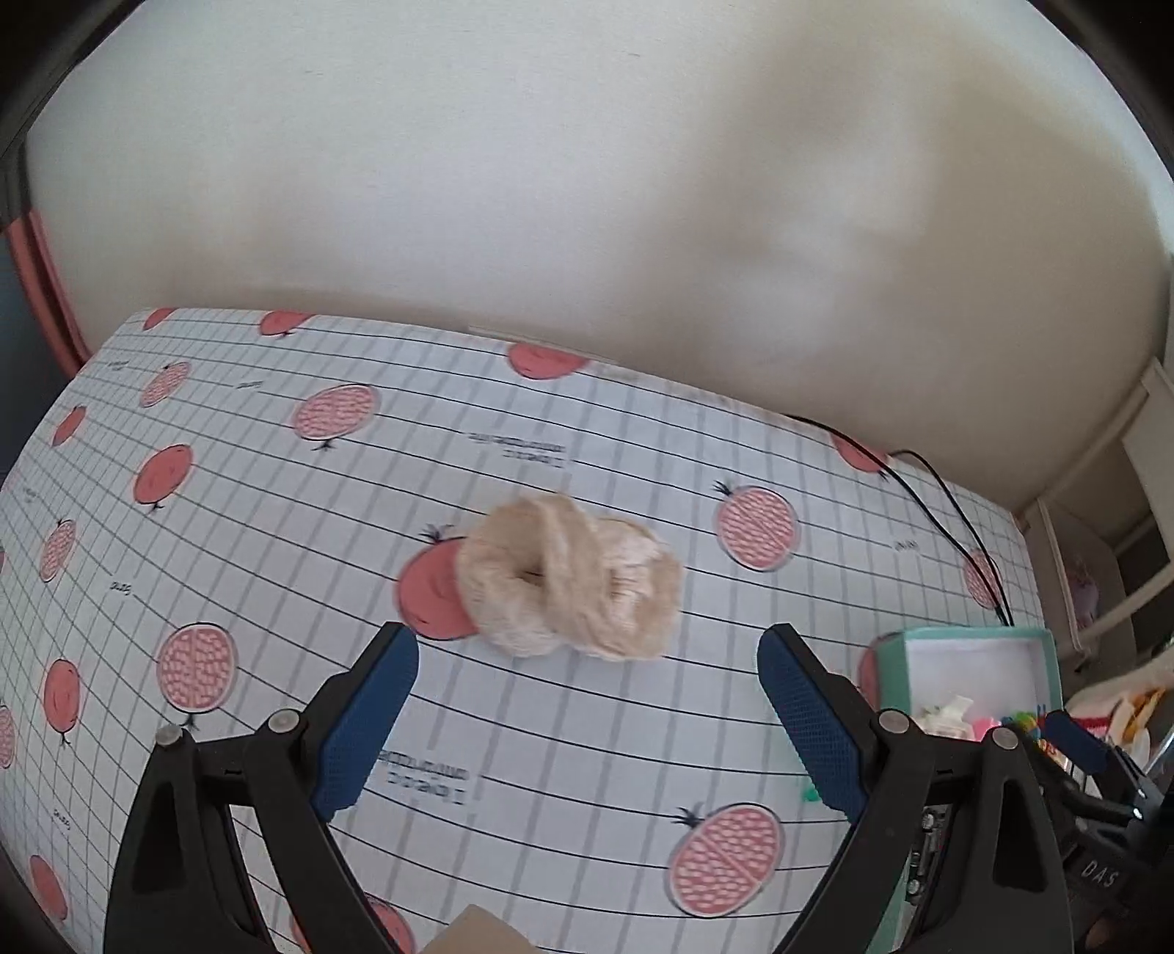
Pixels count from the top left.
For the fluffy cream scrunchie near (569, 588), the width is 2.9 inches.
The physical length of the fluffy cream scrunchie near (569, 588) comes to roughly 4.6 inches.
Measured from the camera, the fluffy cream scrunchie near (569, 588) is 8.6 inches away.
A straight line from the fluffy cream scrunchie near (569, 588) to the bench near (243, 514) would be 8.9 inches long.
